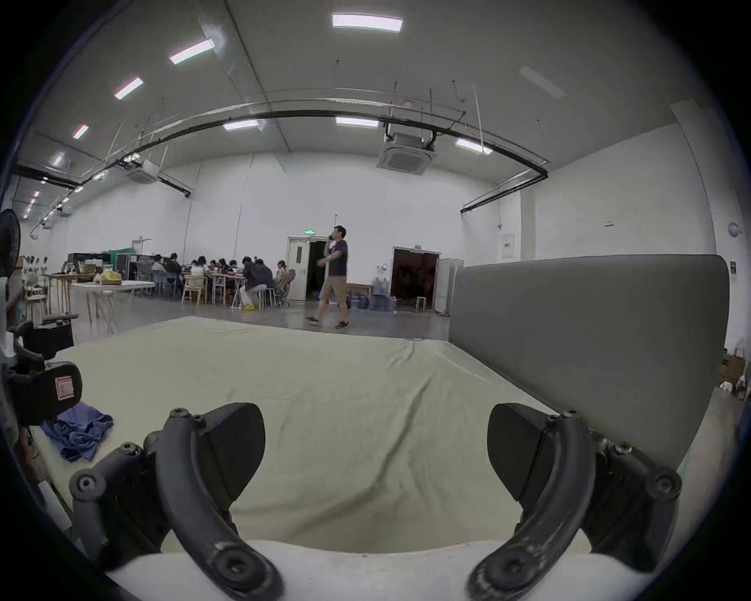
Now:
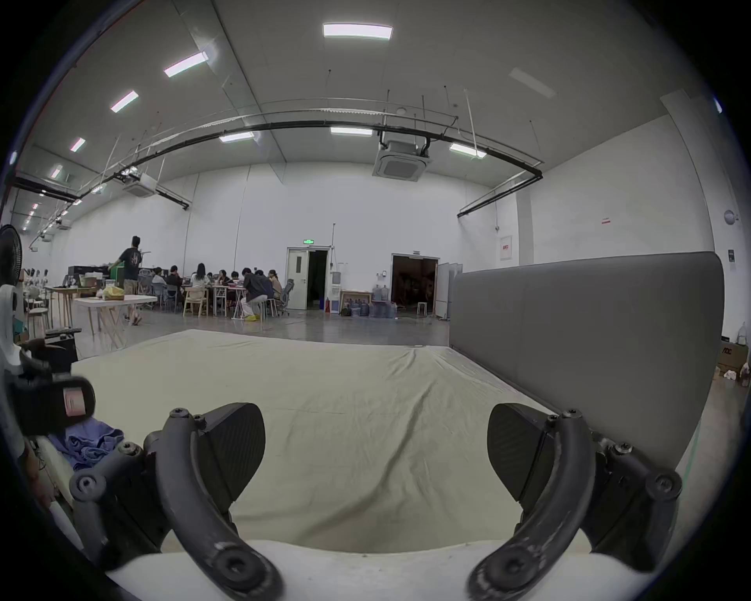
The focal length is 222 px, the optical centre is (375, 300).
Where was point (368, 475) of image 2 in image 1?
[364, 470]
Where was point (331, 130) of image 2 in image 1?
[336, 121]
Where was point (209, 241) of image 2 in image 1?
[210, 229]
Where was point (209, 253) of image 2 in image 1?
[209, 241]
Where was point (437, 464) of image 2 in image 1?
[435, 460]
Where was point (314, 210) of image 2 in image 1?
[317, 200]
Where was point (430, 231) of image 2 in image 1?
[432, 226]
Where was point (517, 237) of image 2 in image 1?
[520, 235]
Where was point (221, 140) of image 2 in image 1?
[225, 127]
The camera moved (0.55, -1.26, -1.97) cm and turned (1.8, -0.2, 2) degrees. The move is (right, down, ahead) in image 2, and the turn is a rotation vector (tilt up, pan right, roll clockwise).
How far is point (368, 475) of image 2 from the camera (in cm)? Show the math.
Match in image 1: (364, 470)
Lens distortion: too large to triangulate
Depth by eye ≈ 36.6 cm
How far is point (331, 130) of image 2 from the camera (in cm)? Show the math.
Match in image 1: (336, 121)
Lens distortion: too large to triangulate
Depth by eye ≈ 488.8 cm
